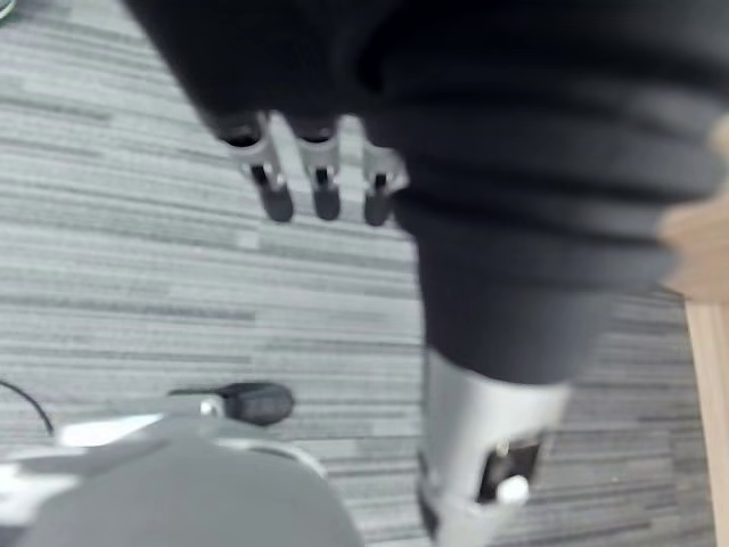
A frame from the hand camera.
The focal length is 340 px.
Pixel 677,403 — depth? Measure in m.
about 0.829 meters

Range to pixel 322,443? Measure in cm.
about 57.4 centimeters

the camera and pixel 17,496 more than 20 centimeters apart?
no

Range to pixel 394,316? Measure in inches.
about 25.8 inches

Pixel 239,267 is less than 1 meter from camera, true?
yes

